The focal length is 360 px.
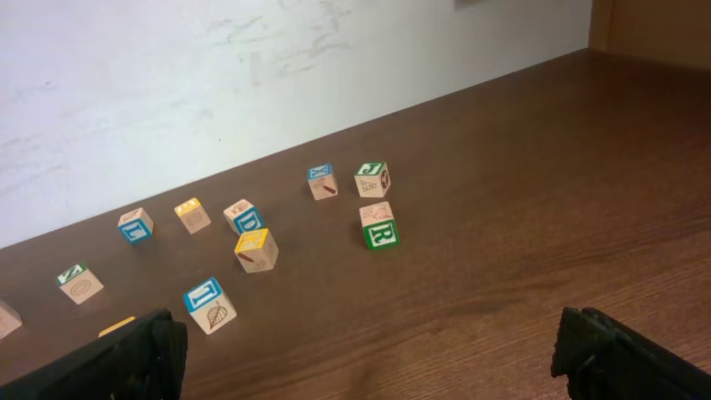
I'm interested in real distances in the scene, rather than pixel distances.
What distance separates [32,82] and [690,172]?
2.512ft

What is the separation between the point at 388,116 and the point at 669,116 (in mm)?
359

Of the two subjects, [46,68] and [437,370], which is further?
[46,68]

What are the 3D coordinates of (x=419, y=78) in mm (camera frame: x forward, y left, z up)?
(586, -109, 196)

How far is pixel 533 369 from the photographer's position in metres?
0.22

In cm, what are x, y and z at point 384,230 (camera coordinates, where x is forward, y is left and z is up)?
(33.7, -3.1, -3.0)

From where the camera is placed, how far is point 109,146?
542mm

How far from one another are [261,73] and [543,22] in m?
0.46

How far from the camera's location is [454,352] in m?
0.24

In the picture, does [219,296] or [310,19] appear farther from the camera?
[310,19]

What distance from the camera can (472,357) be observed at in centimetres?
23.8

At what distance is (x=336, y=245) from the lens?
1.209 feet

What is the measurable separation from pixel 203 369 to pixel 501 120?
0.45 meters

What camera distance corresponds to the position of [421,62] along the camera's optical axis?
0.57 m

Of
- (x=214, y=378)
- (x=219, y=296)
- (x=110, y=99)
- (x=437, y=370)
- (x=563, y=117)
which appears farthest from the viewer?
(x=110, y=99)

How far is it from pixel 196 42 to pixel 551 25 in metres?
0.56

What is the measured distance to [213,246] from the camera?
42.6 centimetres

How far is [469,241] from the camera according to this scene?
32.3 centimetres

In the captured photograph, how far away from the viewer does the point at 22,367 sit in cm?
34.3

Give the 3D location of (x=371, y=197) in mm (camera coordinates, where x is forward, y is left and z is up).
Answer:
(419, -22, 2)

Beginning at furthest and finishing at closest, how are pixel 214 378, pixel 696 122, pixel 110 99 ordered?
pixel 110 99 > pixel 696 122 > pixel 214 378

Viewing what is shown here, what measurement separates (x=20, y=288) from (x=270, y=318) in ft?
1.28
